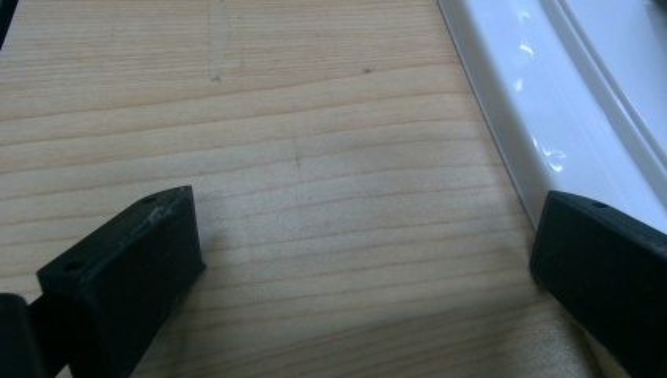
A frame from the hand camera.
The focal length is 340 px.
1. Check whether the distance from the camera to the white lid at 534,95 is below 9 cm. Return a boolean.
False
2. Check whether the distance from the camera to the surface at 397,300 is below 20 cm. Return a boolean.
True
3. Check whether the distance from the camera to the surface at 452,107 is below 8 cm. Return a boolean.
False
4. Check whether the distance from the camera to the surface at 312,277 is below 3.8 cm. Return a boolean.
False
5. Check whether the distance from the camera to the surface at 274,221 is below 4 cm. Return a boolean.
False
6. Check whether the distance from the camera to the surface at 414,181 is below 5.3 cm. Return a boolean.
False
